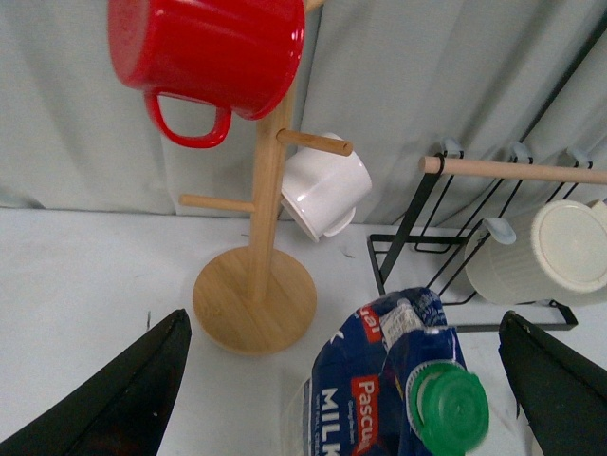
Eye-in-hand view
(1) If they were matching objects, which would take up fewer pixels in this wrist-camera shot, the wooden mug tree or the cup?
Solution: the wooden mug tree
(2) Suppose the image is rotated 180 degrees. Which of the cup or the wooden mug tree would end up nearer the bottom edge?
Solution: the cup
